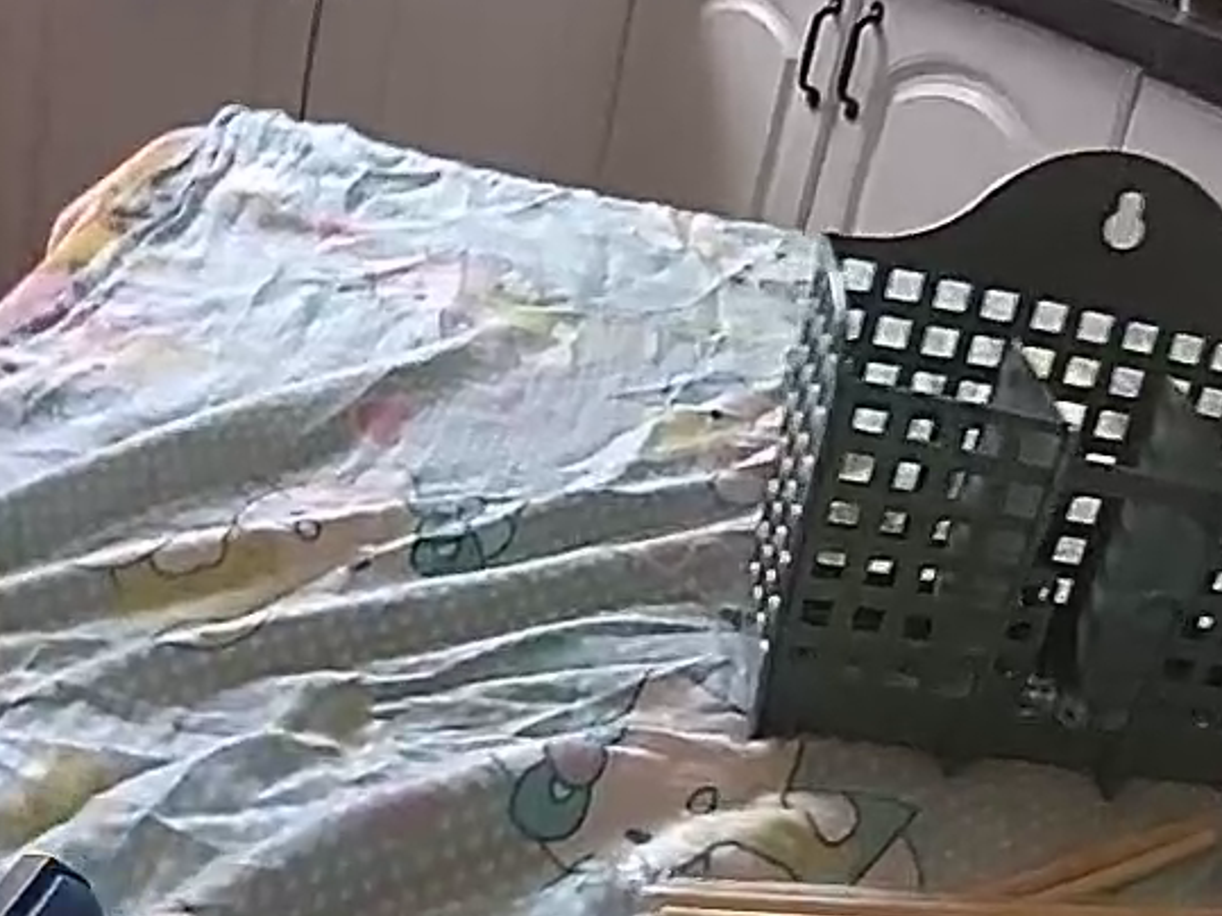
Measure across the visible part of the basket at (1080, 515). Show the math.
True span ≈ 17.5 cm
Edges: (1059, 762), (1153, 162)
Span in pixels = √((1153 - 1059)² + (762 - 162)²) = 607 px
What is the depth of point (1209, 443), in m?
0.38
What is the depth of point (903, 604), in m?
0.36
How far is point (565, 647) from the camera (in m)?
0.39
